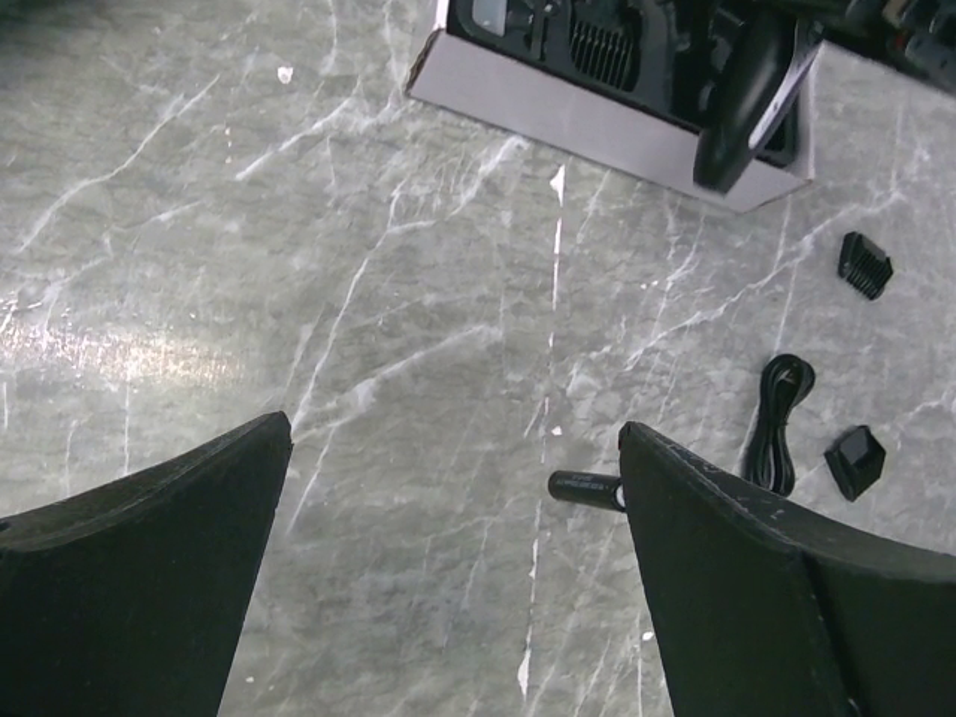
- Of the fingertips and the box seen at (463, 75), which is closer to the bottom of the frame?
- The fingertips are nearer the bottom of the frame than the box seen at (463, 75).
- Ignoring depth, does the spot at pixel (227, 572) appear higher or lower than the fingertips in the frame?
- In the frame, the spot at pixel (227, 572) appears lower than the fingertips.
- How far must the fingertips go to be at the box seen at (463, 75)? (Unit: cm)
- The distance separating the box from the fingertips is 25.3 cm.
